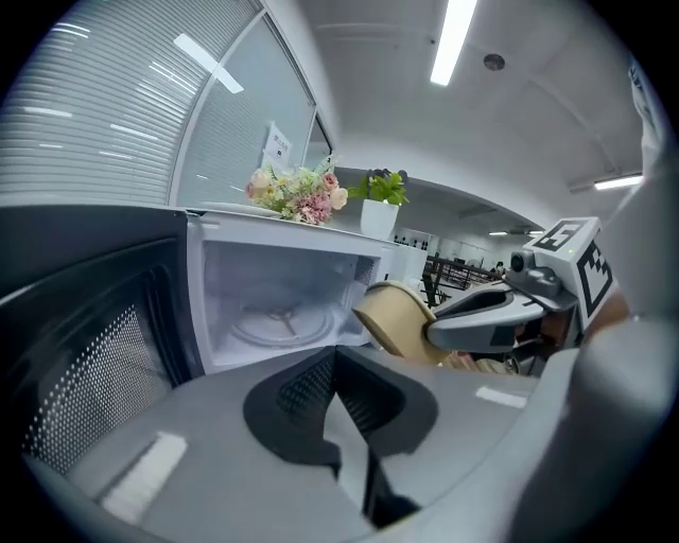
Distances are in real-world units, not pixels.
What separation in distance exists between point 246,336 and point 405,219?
399.8 centimetres

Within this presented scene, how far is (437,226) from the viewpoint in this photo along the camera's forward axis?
342.7cm

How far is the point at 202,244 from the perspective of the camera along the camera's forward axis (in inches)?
5.44

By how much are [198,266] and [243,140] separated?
97.5 centimetres

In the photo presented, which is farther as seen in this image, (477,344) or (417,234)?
(417,234)

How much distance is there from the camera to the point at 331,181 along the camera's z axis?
0.864ft

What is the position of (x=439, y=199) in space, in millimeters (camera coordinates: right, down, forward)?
(2450, -1647, 3288)

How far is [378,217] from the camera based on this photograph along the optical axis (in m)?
0.29

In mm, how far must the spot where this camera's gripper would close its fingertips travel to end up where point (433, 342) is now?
79

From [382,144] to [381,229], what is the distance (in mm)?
2715

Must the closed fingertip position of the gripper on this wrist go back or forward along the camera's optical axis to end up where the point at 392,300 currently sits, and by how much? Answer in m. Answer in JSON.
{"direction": "forward", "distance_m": 0.036}

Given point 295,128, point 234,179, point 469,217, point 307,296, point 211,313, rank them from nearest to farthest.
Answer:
point 211,313 < point 307,296 < point 234,179 < point 295,128 < point 469,217

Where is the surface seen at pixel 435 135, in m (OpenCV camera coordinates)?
(1.579, -2.153, 1.891)

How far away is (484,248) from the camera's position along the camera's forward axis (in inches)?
125.63

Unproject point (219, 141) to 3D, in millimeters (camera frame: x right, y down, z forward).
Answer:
(-570, -613, 541)

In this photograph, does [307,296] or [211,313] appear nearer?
[211,313]

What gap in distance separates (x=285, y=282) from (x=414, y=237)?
3.81m

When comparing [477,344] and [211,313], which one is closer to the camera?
[477,344]

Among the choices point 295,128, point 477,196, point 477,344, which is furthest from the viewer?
point 477,196

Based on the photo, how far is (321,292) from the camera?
18.20 inches

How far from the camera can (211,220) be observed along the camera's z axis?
137 mm

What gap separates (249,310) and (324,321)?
0.17 m

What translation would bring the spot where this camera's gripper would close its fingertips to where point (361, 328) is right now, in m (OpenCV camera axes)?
(0.043, 0.076, 0.221)

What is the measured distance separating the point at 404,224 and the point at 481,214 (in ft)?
6.65

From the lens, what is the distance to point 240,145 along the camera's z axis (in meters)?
0.68

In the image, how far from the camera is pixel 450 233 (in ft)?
11.07

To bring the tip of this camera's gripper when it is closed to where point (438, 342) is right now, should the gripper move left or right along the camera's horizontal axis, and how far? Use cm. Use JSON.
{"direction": "right", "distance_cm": 8.0}
